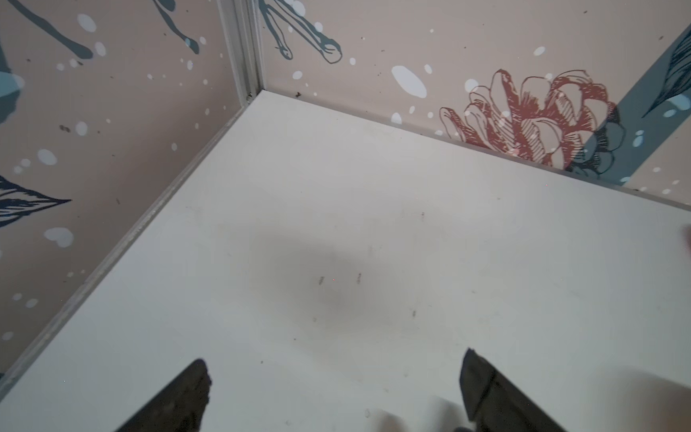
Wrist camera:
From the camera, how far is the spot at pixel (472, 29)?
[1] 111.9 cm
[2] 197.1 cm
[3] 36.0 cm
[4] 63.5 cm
3
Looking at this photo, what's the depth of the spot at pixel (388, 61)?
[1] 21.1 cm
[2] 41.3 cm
2
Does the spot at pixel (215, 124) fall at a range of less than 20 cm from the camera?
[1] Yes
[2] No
2
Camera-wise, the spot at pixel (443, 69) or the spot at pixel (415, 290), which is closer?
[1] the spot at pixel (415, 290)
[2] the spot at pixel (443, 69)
1
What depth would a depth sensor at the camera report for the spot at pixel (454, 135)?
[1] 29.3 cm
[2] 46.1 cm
2
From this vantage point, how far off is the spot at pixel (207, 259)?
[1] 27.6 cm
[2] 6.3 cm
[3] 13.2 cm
1
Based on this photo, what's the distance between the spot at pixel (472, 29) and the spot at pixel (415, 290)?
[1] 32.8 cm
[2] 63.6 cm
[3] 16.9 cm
1
